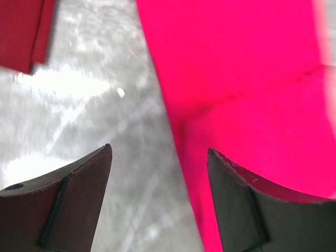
Q: How far apart are the jaw tips and the maroon shirt at pixel 23,31?
A) 16.9 cm
B) 6.3 cm
C) 10.3 cm
D) 3.9 cm
A: A) 16.9 cm
